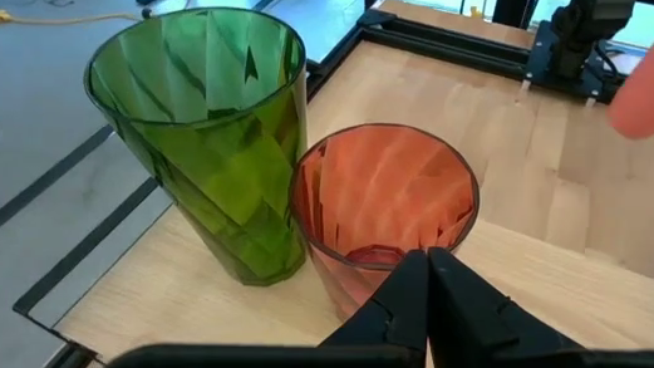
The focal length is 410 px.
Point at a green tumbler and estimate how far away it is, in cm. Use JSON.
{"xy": [196, 77], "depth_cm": 21.7}
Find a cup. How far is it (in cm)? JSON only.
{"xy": [385, 187], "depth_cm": 23.5}
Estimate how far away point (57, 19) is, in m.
2.352
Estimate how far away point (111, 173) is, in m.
1.591
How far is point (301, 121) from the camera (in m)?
0.201
